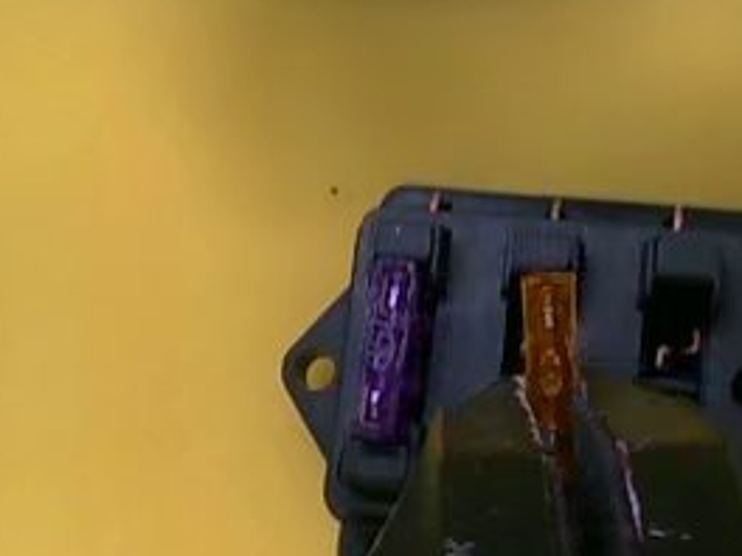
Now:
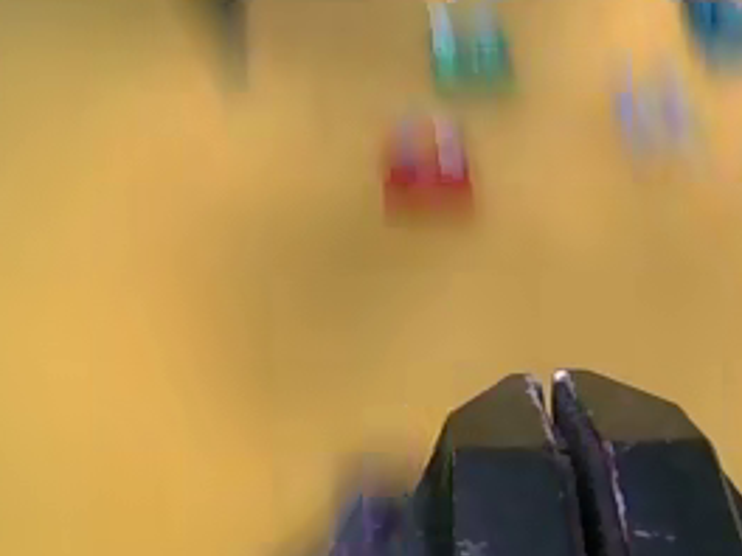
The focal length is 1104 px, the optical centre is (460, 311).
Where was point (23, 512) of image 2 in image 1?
[16, 252]
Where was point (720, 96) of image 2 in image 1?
out of view
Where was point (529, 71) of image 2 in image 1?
out of view
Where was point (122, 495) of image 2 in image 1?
[128, 223]
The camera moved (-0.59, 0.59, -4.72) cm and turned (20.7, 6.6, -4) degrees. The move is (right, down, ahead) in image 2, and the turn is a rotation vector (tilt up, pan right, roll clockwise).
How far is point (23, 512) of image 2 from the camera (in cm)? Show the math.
In image 1: (16, 252)
Lens distortion: small
Without the rotation = (16, 252) rotated by (-20.7, -6.6, 4) degrees = (-173, 631)
Disparity in x = -173 - 23 = -196 px
Pixels from centre = -173 - 460 = -633 px
Depth = (focal length · move right - pixels from centre · move ahead) / disparity = (1104 · (-0.59) - (-633) · (-4.72)) / (-196) = (-651.36 - 2987.76) / (-196) = -3639.12 / (-196) = 18.6 cm
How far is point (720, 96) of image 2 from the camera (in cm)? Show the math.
In image 1: out of view, so can't triangulate
Depth ≈ 24.0 cm
